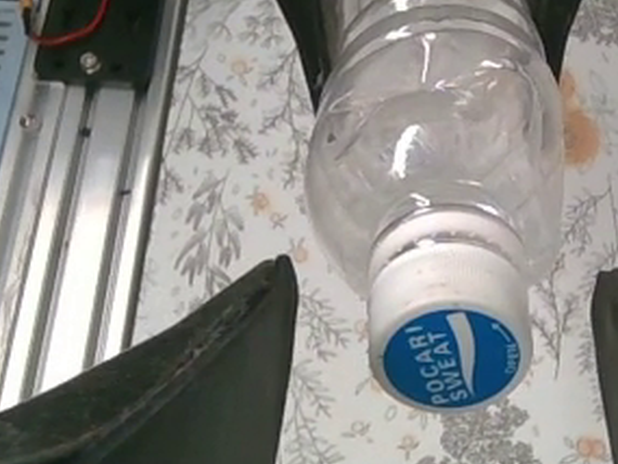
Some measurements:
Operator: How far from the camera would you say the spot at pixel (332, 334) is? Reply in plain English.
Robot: The distance between the camera and the spot at pixel (332, 334) comes out to 0.498 m.
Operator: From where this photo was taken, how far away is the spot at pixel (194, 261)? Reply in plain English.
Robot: From the viewpoint of this photo, the spot at pixel (194, 261) is 0.518 m away.
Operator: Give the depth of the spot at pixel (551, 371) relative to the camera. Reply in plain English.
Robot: In camera coordinates, the spot at pixel (551, 371) has a depth of 0.484 m.
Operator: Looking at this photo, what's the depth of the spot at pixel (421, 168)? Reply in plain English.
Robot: The depth of the spot at pixel (421, 168) is 0.173 m.
